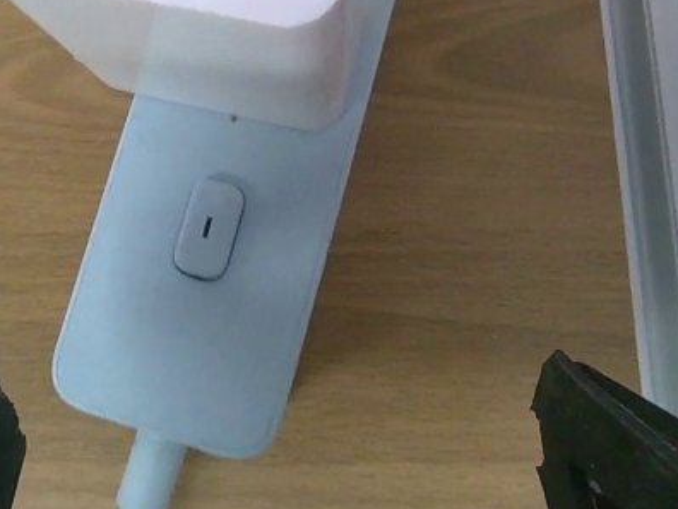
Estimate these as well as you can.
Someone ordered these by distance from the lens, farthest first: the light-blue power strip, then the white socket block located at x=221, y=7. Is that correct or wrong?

correct

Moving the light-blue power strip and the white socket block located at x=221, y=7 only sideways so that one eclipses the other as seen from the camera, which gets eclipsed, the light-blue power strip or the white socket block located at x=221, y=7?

the light-blue power strip

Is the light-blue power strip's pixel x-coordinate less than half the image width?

yes

